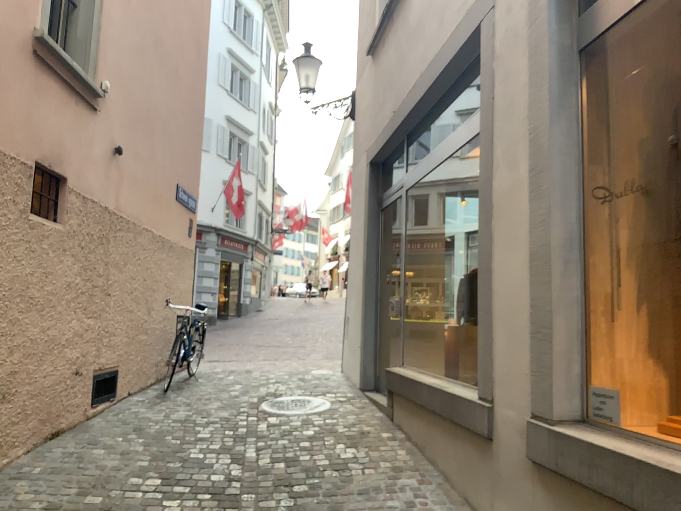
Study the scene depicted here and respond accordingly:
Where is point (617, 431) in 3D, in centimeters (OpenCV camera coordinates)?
(113, 70, 228)

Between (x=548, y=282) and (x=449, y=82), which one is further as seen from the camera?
(x=449, y=82)

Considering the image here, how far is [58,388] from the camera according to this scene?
4.30 meters

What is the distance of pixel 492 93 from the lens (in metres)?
3.33

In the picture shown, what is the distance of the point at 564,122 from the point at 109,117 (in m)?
3.85

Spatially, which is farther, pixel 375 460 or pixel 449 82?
pixel 449 82

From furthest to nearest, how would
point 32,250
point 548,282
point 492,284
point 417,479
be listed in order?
1. point 32,250
2. point 417,479
3. point 492,284
4. point 548,282

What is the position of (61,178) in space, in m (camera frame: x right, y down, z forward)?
(-2.05, -0.58, 4.27)

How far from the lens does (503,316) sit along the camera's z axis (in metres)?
3.05

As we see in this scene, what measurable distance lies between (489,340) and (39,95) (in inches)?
134

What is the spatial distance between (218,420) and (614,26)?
412 cm

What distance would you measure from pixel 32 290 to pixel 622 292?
3640mm

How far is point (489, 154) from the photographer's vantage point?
3.34 m

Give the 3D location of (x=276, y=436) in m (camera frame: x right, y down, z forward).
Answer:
(-0.47, 1.44, 4.55)

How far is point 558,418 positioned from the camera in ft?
8.27

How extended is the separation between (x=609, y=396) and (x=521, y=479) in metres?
0.63

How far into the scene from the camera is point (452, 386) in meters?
3.78

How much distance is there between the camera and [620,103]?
272 centimetres

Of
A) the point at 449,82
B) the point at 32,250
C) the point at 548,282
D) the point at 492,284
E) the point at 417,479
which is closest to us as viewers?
the point at 548,282

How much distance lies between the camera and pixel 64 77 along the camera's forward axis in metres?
4.21

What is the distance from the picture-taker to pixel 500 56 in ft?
10.7

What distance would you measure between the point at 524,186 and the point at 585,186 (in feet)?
1.03
